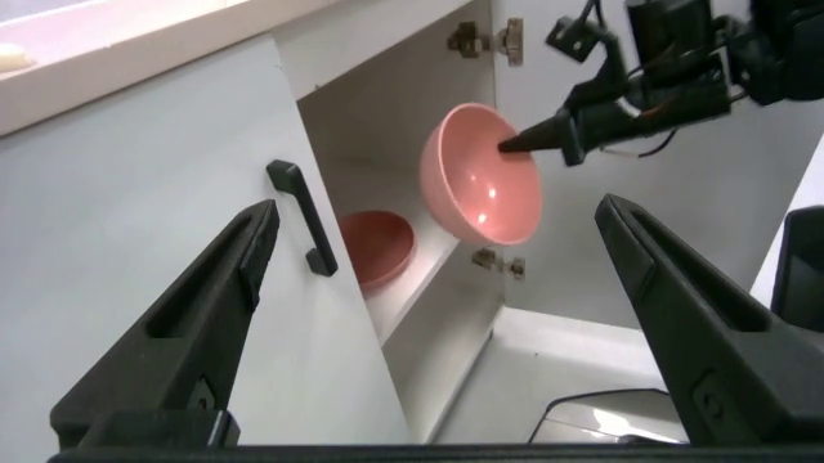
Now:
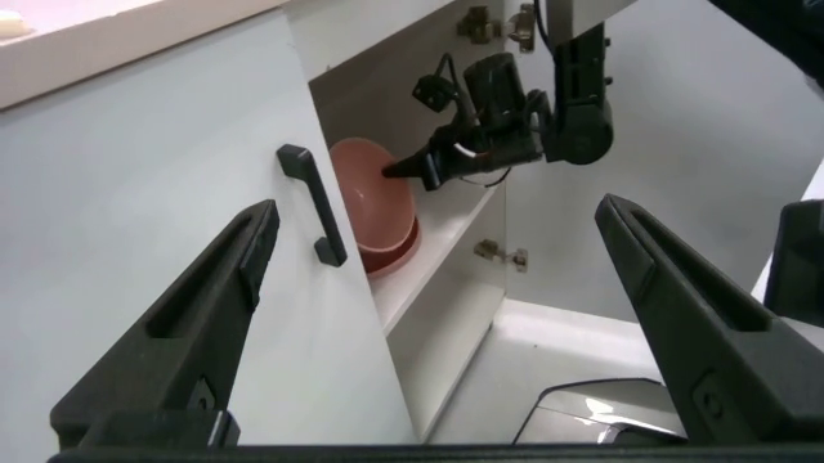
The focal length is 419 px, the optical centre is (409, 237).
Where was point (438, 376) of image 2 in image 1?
[438, 385]
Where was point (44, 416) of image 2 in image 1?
[44, 416]
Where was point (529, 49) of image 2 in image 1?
[518, 63]
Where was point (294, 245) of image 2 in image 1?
[286, 255]
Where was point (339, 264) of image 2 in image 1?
[330, 273]
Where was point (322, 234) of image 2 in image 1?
[313, 245]
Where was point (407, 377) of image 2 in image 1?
[405, 388]
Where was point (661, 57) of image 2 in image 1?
hidden
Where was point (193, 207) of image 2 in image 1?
[186, 221]
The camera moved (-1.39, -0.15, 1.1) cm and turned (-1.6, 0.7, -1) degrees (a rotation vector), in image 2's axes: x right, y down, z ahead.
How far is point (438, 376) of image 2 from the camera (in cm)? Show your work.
In image 1: (438, 385)
Lens distortion: small
With the camera's turn undone = (438, 385) rotated by (1.6, -0.7, 1) degrees = (430, 372)
Disparity in x = 430 - 438 = -8 px, too small to triangulate
Depth ≈ 74.1 cm
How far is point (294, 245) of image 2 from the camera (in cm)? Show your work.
In image 1: (286, 255)
Lens distortion: small
With the camera's turn undone = (286, 255) rotated by (1.6, -0.7, 1) degrees = (280, 241)
Disparity in x = 280 - 294 = -14 px
Pixels from centre = 280 - 409 = -129 px
Depth = (focal length · move right - pixels from centre · move ahead) / disparity = (419 · (-1.39) - (-129) · 1.1) / (-14) = (-582.41 - (-141.9)) / (-14) = -440.51 / (-14) = 31.5 cm
